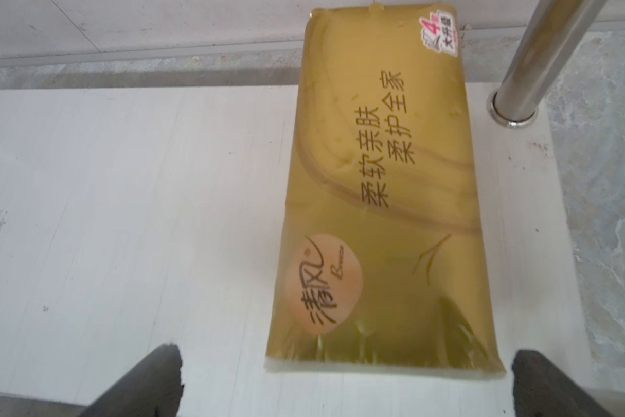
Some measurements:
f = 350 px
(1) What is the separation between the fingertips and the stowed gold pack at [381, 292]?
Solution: 2.9 centimetres
